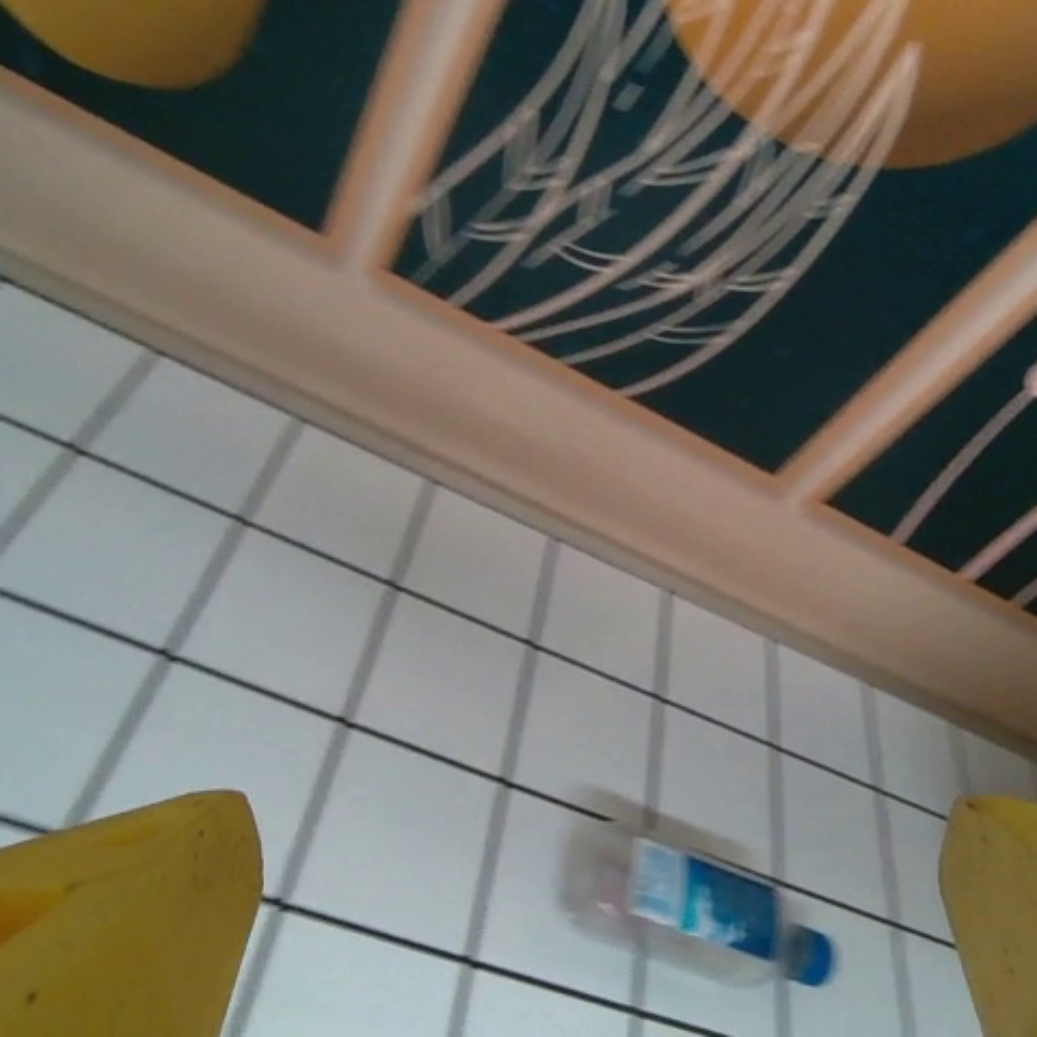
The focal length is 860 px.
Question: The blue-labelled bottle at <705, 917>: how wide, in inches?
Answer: The blue-labelled bottle at <705, 917> measures 2.6 in across.

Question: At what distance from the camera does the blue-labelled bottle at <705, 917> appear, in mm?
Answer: The blue-labelled bottle at <705, 917> is at a depth of 453 mm.

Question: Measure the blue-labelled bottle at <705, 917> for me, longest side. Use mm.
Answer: At full length, the blue-labelled bottle at <705, 917> measures close to 165 mm.

